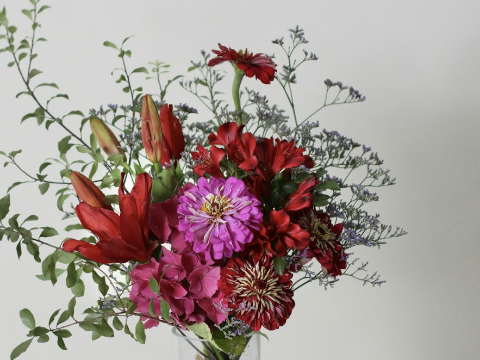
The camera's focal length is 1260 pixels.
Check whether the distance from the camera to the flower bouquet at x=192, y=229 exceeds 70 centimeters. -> yes
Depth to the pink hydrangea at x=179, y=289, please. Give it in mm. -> 1273 millimeters
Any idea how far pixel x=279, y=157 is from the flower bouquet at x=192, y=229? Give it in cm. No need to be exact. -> 12 centimeters
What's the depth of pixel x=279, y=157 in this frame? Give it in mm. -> 1281 millimeters
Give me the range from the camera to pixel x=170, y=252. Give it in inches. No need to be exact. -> 50 inches
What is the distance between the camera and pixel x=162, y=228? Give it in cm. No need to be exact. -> 129 centimeters
